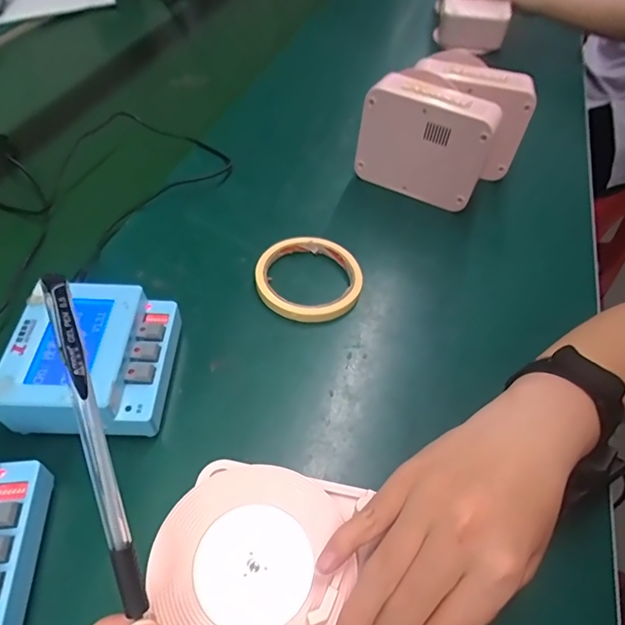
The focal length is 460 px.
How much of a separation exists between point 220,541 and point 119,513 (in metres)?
0.068

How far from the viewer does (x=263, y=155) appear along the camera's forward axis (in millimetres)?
538

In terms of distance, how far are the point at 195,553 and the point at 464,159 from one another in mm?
399

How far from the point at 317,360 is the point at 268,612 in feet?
0.605

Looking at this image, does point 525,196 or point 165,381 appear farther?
point 525,196

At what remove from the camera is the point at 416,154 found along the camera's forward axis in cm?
46.3

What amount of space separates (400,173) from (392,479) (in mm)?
349

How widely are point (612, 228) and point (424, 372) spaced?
36.22 inches

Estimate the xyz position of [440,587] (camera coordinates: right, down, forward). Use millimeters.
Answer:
(54, 117, 189)

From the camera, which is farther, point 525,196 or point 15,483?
point 525,196

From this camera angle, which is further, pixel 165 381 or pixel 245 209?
pixel 245 209

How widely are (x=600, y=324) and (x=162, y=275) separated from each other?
35.5cm

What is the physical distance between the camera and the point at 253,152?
536 millimetres

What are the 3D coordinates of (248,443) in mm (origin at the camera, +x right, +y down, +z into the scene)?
(-45, 91, 315)

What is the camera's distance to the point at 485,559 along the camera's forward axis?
18.7 cm

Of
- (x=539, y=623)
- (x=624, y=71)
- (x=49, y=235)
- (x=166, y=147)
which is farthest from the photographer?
(x=624, y=71)

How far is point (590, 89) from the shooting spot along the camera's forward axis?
914 millimetres

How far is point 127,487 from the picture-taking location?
11.21 inches

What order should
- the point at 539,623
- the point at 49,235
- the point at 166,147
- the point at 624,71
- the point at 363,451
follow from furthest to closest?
the point at 624,71
the point at 166,147
the point at 49,235
the point at 363,451
the point at 539,623

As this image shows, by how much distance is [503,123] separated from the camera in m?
0.461

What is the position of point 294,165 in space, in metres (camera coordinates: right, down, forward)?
(-0.021, -0.166, 0.536)

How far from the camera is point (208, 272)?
0.419 meters

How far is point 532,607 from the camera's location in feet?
0.819
